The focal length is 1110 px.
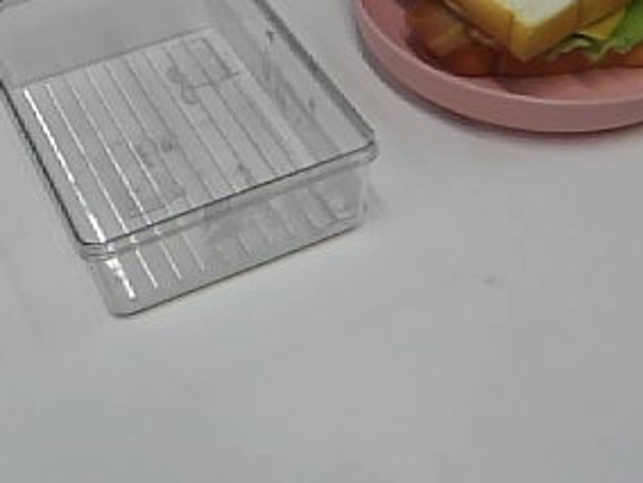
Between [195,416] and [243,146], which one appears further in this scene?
[243,146]

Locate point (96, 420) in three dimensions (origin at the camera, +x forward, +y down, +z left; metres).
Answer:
(0.436, 0.070, 0.088)

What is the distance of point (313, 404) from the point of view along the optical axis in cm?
43.6

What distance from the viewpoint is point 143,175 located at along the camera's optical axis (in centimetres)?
53.3

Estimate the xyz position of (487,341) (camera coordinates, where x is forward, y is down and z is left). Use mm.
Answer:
(454, 41, -68)

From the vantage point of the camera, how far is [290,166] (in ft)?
1.740

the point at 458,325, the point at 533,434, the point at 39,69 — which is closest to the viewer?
the point at 533,434

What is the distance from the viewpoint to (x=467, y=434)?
16.66 inches

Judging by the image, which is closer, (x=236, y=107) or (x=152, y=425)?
(x=152, y=425)

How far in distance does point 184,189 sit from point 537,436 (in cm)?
20.4

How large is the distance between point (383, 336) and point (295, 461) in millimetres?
69

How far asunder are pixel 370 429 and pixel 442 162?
156 mm

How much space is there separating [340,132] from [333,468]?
0.156 meters

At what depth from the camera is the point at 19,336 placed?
18.38 inches

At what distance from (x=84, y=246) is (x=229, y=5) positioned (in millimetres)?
193

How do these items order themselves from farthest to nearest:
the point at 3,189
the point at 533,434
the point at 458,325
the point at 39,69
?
the point at 39,69 → the point at 3,189 → the point at 458,325 → the point at 533,434

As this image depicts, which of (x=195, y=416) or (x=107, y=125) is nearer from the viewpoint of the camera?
(x=195, y=416)

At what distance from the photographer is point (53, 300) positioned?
0.480 metres

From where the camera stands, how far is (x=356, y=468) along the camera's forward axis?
1.361 feet

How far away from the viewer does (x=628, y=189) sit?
20.13 inches

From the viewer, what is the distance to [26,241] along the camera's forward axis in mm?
506

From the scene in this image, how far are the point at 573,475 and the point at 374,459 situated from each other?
0.242 ft

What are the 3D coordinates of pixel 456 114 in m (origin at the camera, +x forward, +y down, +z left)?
(0.554, -0.062, -0.066)
